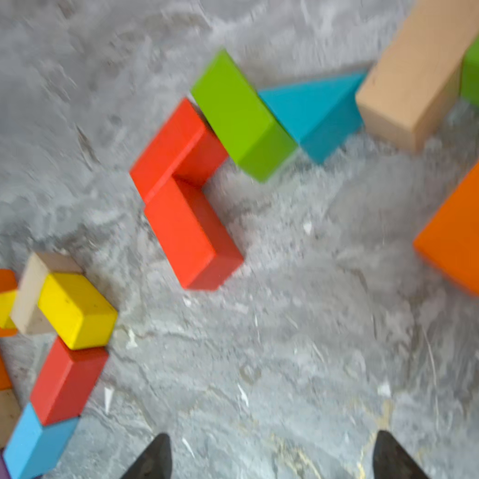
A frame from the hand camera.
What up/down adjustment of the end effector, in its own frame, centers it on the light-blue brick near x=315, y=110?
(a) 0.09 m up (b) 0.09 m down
(a) 0.09 m up
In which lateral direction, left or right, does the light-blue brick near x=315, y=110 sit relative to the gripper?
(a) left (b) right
(b) right
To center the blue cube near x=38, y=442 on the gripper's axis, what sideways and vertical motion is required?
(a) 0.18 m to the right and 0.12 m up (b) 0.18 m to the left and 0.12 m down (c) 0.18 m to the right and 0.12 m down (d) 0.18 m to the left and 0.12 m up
(b) 0.18 m to the left and 0.12 m down
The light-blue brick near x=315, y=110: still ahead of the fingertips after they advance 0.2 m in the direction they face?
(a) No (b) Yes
(a) No
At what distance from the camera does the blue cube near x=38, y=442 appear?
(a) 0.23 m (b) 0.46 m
(a) 0.23 m
